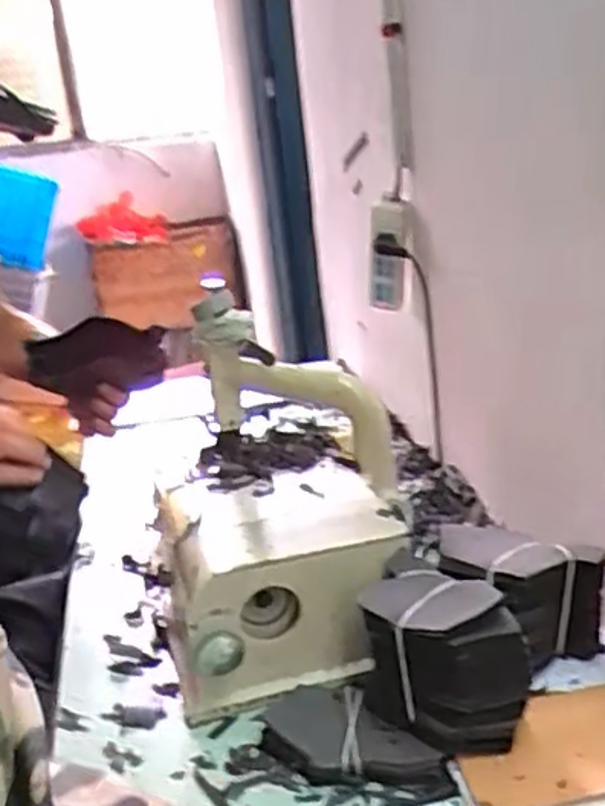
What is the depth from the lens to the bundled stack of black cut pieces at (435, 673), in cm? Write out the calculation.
Edges: (447, 575), (447, 755)
True size across the view ≈ 15.9 cm
Size in the image = 755 - 575 = 180 px
Focal length ≈ 870 px
Distance from the camera = focal length · true size / size in the image = 870 · 15.9 / 180 = 76.8 cm
